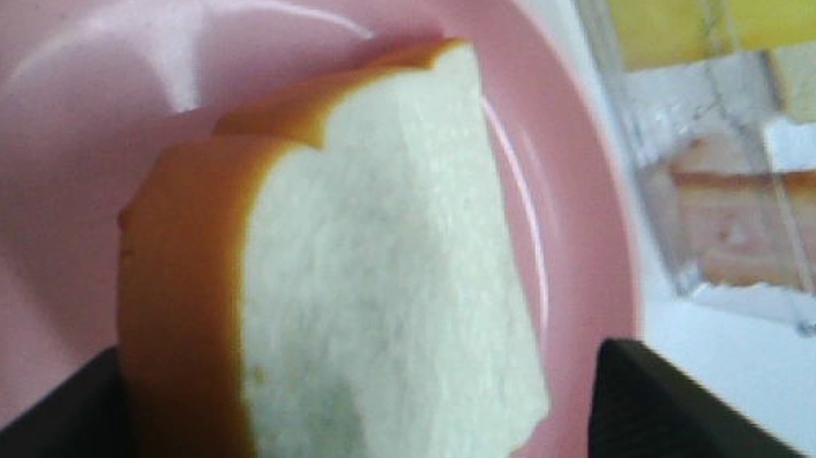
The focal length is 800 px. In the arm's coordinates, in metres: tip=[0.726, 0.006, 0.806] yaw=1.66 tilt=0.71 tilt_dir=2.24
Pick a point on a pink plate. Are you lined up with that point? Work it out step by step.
Pink plate: pixel (148, 0)
Where the gripper would land if lowered vertically: (176, 328)
Error right in the image ≈ -0.009 m
Error up in the image ≈ 0.072 m
Image right, in the arm's axes = (cos(yaw), sin(yaw)) = (cos(1.66), sin(1.66)) = (-0.089, 0.996)
Image up, in the arm's axes = (-sin(yaw), cos(yaw)) = (-0.996, -0.089)
Move = error right × image right + error up × image up = -0.009 × (-0.089, 0.996) + 0.072 × (-0.996, -0.089) = (-0.071, -0.015) m
Goal = tip + move = (0.726, 0.006) + (-0.071, -0.015) = (0.655, -0.009) m
Distance to move = √((-0.071)² + (-0.015)²) = 0.073 m
Lined up (within 0.02 m)? 0.073 ≥ 0.02, so no
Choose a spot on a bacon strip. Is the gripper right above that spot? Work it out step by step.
Bacon strip: pixel (732, 211)
Where the gripper would land if lowered vertically: (176, 328)
Error right in the image ≈ 0.179 m
Error up in the image ≈ 0.027 m
Image right, in the arm's axes = (cos(yaw), sin(yaw)) = (cos(1.66), sin(1.66)) = (-0.089, 0.996)
Image up, in the arm's axes = (-sin(yaw), cos(yaw)) = (-0.996, -0.089)
Move = error right × image right + error up × image up = 0.179 × (-0.089, 0.996) + 0.027 × (-0.996, -0.089) = (-0.043, 0.176) m
Goal = tip + move = (0.726, 0.006) + (-0.043, 0.176) = (0.683, 0.182) m
Distance to move = √((-0.043)² + 0.176²) = 0.181 m
Lined up (within 0.02 m)? 0.181 ≥ 0.02, so no
